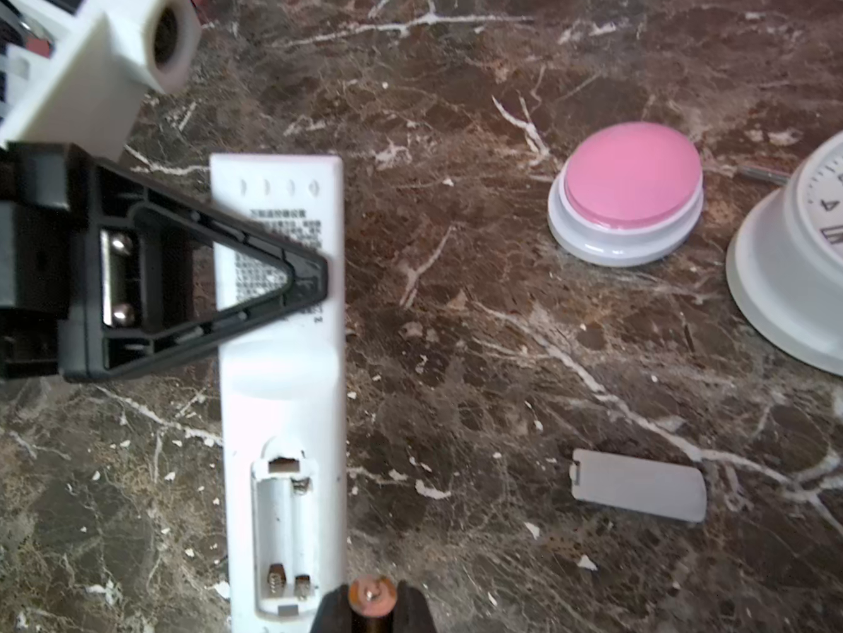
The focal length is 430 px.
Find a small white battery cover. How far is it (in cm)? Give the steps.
Location: (622, 481)
Edges: (634, 510), (643, 459)
Size in the image = √((643 − 634)² + (510 − 459)²) = 52 px
Actual size ≈ 2.5 cm
Depth = focal length × actual size ÷ size in the image = 430 × 2.5 ÷ 52 = 20.7 cm
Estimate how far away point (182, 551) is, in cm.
28.4
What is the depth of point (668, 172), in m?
0.24
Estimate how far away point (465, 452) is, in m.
0.25
